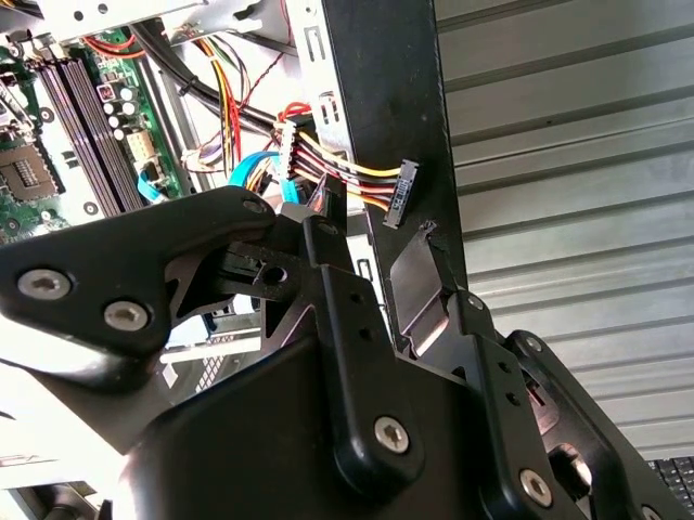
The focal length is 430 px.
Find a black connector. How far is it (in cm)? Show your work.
Location: (401, 195)
Endpoints: (391, 226), (412, 160)
Span in pixels = sqrt((412 - 391)^2 + (226 - 160)^2) = 69 px
Physical span ≈ 2.5 cm
Depth = focal length * physical span / span in pixels = 430 * 2.5 / 69 = 15.6 cm
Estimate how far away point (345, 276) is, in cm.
9.5
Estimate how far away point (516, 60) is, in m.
0.304
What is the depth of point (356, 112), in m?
0.155
